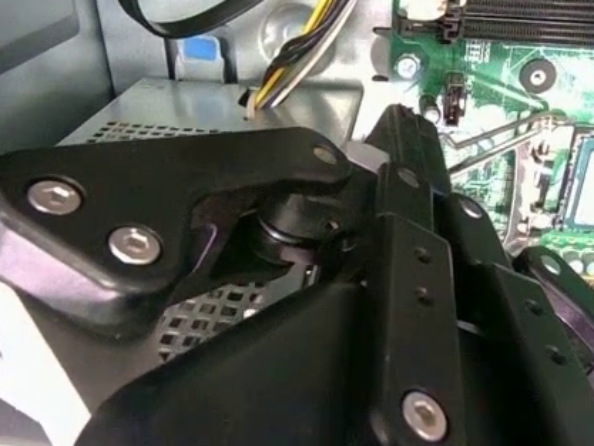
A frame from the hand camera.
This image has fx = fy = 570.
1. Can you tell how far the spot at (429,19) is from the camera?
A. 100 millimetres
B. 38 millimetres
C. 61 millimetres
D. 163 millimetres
D. 163 millimetres
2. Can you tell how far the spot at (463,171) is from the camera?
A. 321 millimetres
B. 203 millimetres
B. 203 millimetres
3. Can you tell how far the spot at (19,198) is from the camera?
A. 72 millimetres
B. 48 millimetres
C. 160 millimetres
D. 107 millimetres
A. 72 millimetres
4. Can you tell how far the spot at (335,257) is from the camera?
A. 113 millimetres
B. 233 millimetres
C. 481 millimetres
A. 113 millimetres
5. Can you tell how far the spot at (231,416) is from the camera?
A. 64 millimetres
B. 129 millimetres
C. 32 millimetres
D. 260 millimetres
A. 64 millimetres
